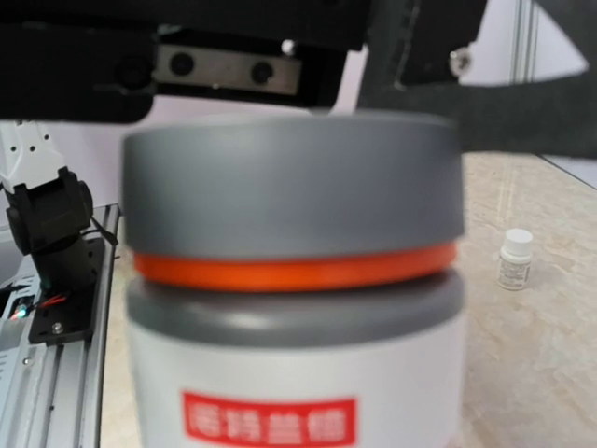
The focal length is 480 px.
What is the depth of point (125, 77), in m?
0.09
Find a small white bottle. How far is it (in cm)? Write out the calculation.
Position in the image: (515, 252)
Edges: (500, 257), (531, 261)
Size in pixels = √((531 − 500)² + (261 − 257)²) = 31 px
Real size ≈ 3.2 cm
Distance = focal length × real size ÷ size in pixels = 480 × 3.2 ÷ 31 = 49.5 cm
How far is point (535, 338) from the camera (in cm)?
41.3
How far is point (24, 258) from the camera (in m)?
0.61
